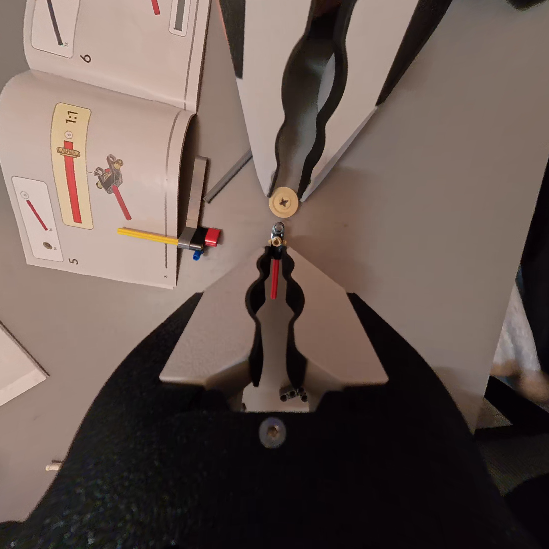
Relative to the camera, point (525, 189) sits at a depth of 18.9 centimeters.
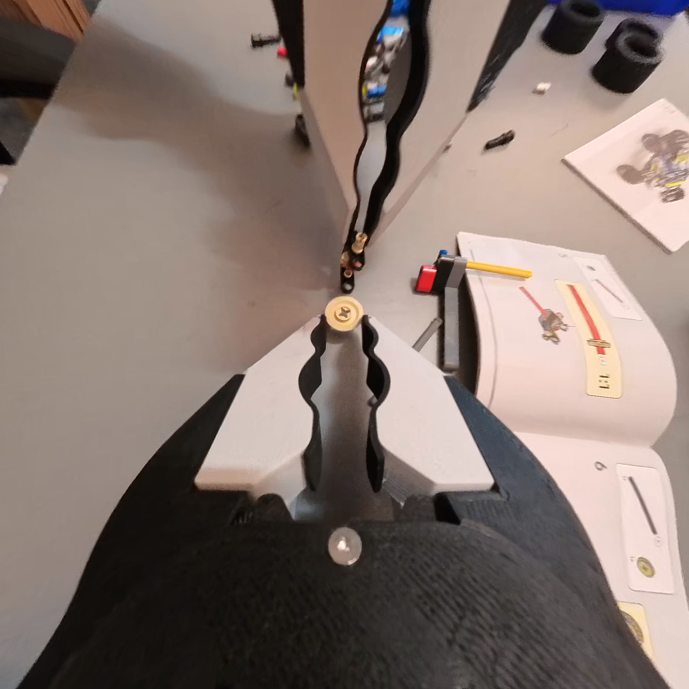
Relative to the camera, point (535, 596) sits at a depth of 4.4 centimeters.
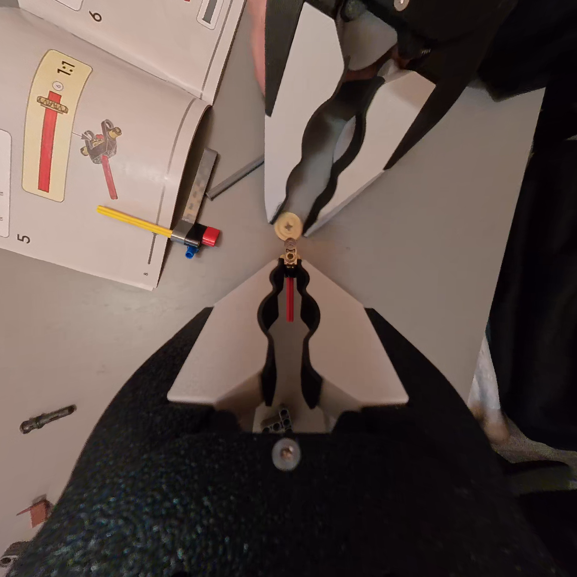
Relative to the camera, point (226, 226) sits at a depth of 16.7 centimeters.
